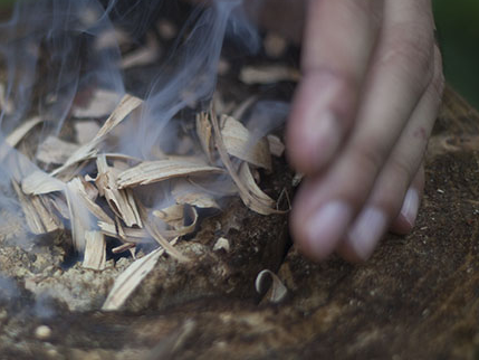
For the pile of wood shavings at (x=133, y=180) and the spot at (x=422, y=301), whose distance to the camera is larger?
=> the pile of wood shavings at (x=133, y=180)
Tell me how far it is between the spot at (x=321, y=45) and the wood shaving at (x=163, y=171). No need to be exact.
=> 2in
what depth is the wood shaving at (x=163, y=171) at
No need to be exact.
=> 11in
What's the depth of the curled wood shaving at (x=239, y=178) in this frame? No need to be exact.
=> 11in
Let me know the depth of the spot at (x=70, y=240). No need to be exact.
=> 11in
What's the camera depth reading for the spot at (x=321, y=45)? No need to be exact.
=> 10in
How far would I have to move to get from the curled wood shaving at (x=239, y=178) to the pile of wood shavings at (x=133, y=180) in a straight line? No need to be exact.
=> 1in
